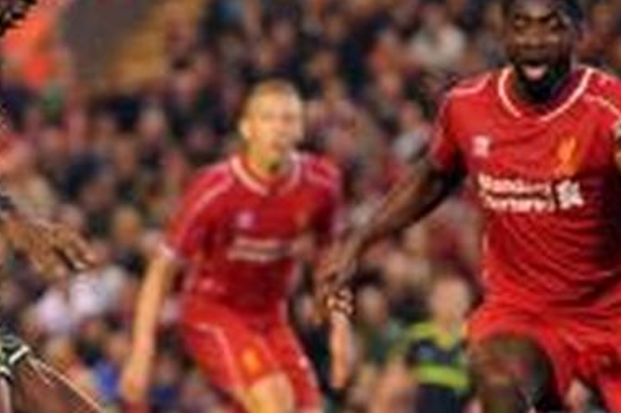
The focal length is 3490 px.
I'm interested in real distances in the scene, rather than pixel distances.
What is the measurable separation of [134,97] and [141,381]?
472 inches

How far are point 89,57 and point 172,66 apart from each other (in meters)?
3.57

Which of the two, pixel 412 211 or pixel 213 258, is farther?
pixel 213 258

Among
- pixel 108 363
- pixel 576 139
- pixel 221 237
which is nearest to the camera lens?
pixel 576 139

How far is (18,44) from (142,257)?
732 cm

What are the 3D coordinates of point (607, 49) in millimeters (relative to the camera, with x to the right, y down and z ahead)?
(2244, -1187, 26500)

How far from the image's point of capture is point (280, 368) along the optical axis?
18.5 m

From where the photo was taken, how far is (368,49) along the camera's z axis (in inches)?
1106

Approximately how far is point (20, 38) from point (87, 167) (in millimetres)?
5860

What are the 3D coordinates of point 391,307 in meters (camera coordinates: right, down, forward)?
(0.58, 0.72, 24.83)

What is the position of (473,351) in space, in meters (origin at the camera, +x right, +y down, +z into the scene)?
(0.64, 0.57, 13.71)

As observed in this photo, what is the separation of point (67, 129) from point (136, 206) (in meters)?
1.56

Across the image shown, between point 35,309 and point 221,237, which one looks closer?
point 221,237

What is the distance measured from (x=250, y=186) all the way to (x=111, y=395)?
6.95 metres

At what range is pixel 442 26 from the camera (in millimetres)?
27468

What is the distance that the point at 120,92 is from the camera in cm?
3040

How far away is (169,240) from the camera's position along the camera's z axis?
730 inches

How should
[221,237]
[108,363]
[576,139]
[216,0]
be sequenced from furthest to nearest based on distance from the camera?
[216,0], [108,363], [221,237], [576,139]

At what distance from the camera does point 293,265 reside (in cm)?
1887

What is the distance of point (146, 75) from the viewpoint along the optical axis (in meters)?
31.7

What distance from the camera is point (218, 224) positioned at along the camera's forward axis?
18466mm

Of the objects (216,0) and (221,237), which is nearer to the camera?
(221,237)

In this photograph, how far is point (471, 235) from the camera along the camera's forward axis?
24979 mm
